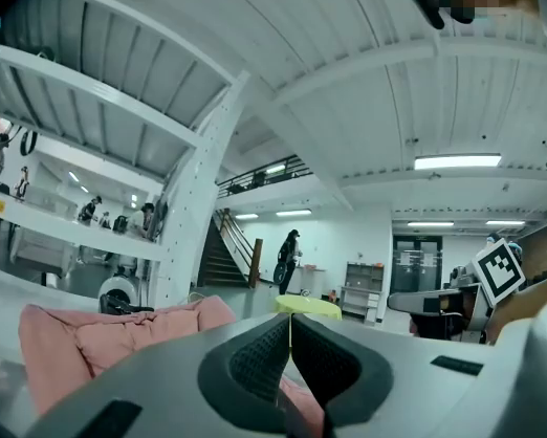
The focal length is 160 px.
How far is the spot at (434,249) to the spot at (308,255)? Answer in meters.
4.698 m
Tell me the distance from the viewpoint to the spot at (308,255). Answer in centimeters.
421.9 cm
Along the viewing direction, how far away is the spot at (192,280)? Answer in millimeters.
2699 mm
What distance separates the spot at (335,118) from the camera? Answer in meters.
1.805 m
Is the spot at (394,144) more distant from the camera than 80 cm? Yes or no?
Yes
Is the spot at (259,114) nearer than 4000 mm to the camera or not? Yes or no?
Yes
